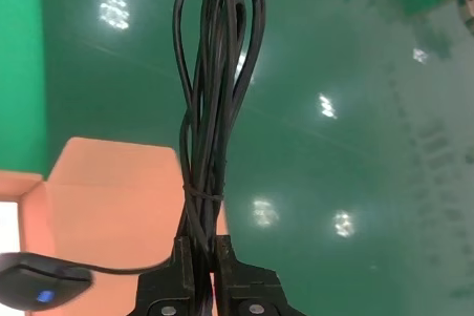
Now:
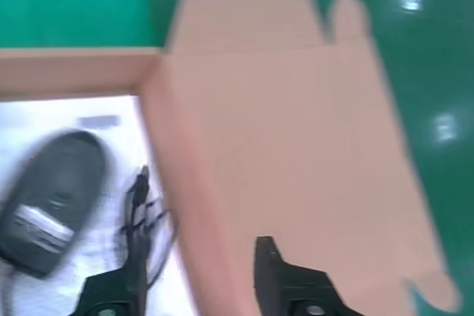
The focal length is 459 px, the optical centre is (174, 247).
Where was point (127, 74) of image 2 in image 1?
[13, 188]
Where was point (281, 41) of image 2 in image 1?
[150, 181]
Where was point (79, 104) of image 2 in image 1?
out of view
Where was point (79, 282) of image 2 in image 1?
out of view
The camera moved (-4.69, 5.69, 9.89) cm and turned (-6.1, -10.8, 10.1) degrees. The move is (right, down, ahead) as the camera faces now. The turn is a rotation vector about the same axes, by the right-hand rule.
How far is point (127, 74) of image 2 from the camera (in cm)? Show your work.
In image 1: (13, 188)
Lens distortion: small
Without the rotation = (13, 188) rotated by (6.1, 10.8, -10.1) degrees = (91, 163)
Shift in y = 163 - 74 = 89 px
Pixels from centre = 163 - 247 = -84 px
Depth = (focal length * move down - pixels from centre * move ahead) / shift = (459 * 5.69 - (-84) * 9.89) / 89 = (2611.71 - (-830.76)) / 89 = 3442.47 / 89 = 38.7 cm
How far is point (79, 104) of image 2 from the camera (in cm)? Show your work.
In image 1: out of view, so can't triangulate
Estimated depth ≈ 38.1 cm
